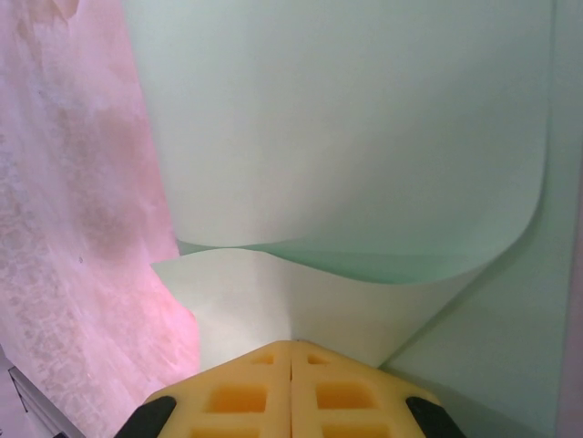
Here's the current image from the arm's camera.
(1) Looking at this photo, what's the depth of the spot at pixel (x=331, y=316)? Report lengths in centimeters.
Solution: About 7.7 cm.
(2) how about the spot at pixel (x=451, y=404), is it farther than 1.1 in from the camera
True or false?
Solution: True.
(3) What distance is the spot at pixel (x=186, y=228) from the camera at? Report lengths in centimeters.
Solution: The camera is 10.4 cm from the spot at pixel (x=186, y=228).
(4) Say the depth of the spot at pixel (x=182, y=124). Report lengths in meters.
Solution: 0.092 m or so.
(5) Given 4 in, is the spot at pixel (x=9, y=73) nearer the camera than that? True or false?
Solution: False.
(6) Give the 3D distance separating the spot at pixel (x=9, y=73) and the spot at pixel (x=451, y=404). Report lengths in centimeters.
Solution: About 20.9 cm, straight-line.
